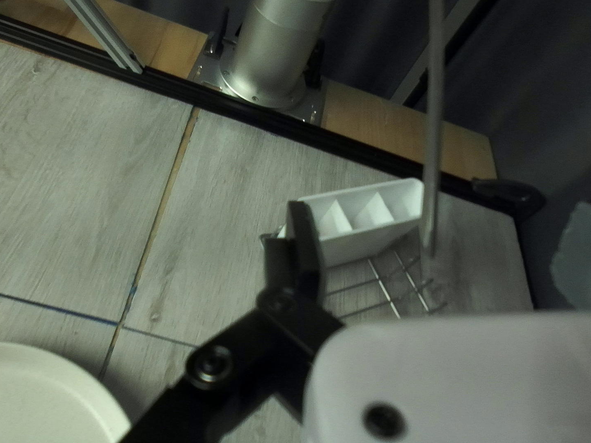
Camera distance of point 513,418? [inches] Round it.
3 inches.
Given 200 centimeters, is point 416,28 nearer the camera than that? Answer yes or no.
Yes.
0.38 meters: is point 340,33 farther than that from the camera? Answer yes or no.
Yes.
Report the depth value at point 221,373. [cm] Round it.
9 centimeters.
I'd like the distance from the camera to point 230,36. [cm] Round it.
62 centimeters.
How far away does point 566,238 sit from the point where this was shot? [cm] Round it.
16 centimeters.
